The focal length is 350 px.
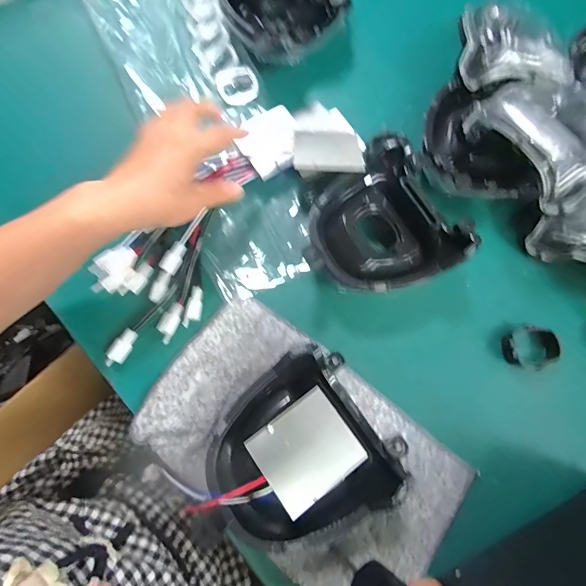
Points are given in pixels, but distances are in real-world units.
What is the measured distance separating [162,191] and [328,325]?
0.19 metres

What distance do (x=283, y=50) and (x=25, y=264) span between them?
12.45 inches

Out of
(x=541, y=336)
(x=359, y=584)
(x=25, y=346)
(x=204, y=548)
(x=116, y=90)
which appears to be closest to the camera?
(x=359, y=584)

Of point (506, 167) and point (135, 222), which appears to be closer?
point (135, 222)

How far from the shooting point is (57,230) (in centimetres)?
24.9

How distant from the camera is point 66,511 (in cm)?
34.3

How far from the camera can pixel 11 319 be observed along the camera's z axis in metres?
0.28

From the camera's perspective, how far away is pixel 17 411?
0.55 meters

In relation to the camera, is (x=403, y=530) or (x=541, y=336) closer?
(x=403, y=530)

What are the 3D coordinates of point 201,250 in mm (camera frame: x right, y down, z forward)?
(-88, -41, 342)

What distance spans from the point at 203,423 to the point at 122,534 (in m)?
0.15

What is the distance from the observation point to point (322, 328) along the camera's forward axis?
1.125 feet

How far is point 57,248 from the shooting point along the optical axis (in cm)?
25.6

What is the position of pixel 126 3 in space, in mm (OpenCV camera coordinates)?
(-214, -372, 453)

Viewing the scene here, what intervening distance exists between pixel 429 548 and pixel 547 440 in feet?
0.46

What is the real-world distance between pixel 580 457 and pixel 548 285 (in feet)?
0.54

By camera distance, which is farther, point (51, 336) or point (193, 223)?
point (51, 336)

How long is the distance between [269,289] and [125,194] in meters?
0.15

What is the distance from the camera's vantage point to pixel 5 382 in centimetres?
72.7

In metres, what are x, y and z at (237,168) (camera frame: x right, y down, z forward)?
(-0.057, -0.127, 0.358)

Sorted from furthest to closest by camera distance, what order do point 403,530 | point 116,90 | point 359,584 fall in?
point 116,90 → point 403,530 → point 359,584

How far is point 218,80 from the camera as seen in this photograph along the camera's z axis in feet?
1.30

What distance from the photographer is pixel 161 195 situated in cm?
27.2
